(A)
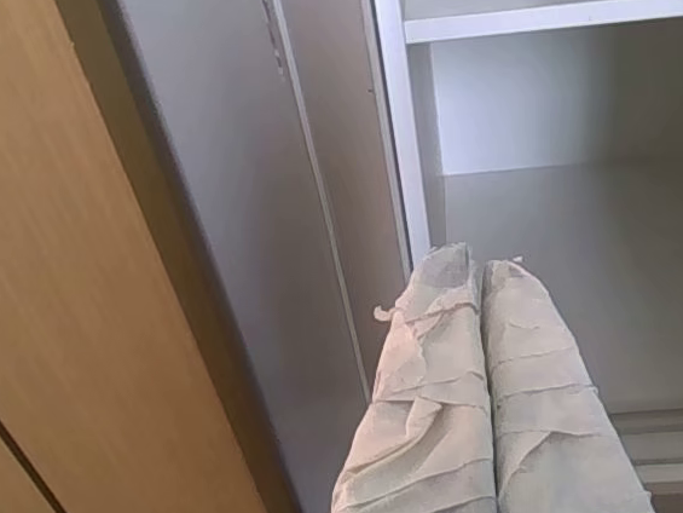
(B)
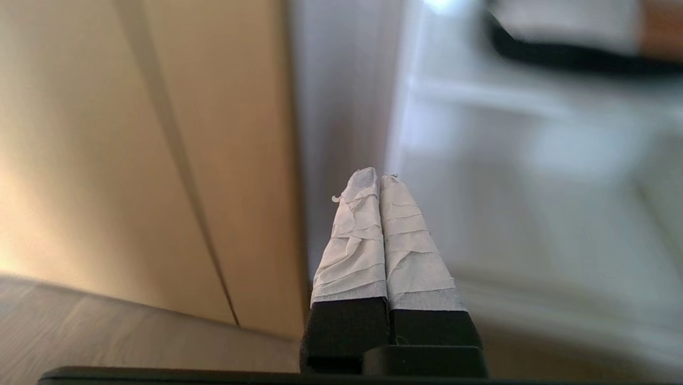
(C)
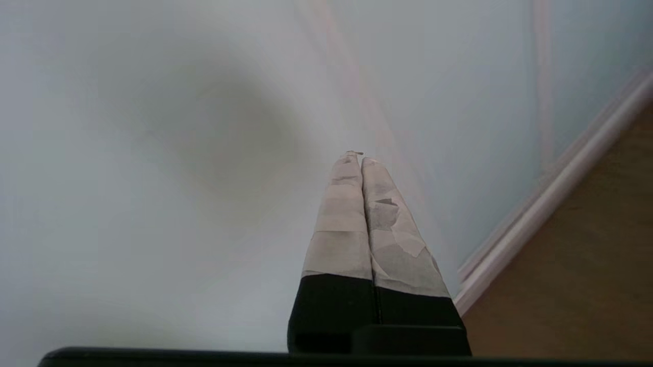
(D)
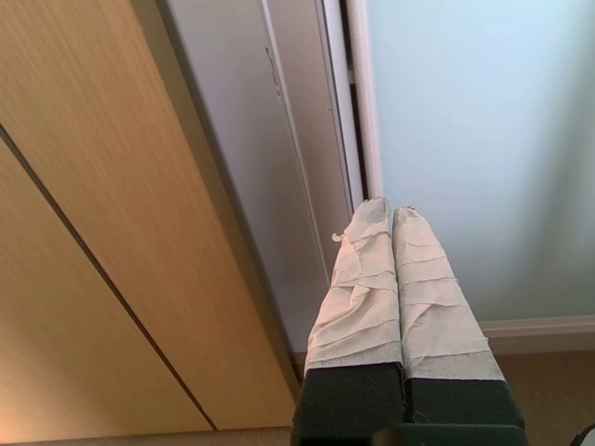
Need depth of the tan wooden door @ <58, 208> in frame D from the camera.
~20 inches
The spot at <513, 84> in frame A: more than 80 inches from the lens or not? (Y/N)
N
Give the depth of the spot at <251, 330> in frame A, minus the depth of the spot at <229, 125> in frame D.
5 inches
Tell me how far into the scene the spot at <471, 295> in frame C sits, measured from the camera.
~36 inches
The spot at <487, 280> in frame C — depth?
~36 inches
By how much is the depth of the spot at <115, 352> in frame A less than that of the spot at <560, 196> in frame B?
19 inches
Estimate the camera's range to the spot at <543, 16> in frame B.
~21 inches
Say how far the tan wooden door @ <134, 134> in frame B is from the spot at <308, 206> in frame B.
~12 inches
